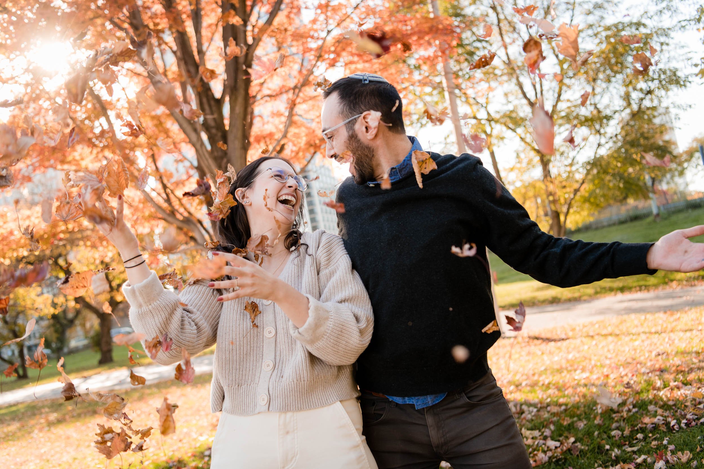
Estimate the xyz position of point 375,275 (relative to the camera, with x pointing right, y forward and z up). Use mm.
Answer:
(97, 2164, -167)

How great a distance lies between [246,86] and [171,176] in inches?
73.2

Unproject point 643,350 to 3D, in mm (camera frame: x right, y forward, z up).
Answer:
(3702, 6652, -1469)

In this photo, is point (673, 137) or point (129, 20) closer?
point (129, 20)

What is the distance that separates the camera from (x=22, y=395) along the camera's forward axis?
15477mm

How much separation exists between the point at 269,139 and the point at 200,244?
5.56 feet

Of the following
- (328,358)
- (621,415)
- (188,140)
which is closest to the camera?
(328,358)

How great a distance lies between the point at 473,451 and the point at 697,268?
3.45 feet

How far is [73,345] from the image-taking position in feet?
133

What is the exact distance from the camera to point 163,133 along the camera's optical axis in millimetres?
5707

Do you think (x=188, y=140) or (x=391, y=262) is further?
(x=188, y=140)

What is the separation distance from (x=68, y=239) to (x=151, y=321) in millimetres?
12249

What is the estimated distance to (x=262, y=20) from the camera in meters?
6.07

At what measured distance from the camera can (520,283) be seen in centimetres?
2308

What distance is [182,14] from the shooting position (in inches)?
204

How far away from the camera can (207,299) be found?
85.4 inches

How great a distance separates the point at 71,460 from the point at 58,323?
1026 inches

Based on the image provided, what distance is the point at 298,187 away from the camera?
7.78 feet

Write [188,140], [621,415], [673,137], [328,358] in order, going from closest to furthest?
[328,358]
[621,415]
[188,140]
[673,137]

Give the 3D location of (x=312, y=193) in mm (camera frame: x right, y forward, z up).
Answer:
(-288, 3818, 295)

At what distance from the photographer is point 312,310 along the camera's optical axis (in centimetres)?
184

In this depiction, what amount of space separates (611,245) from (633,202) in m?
30.1

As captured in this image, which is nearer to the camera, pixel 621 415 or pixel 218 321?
pixel 218 321
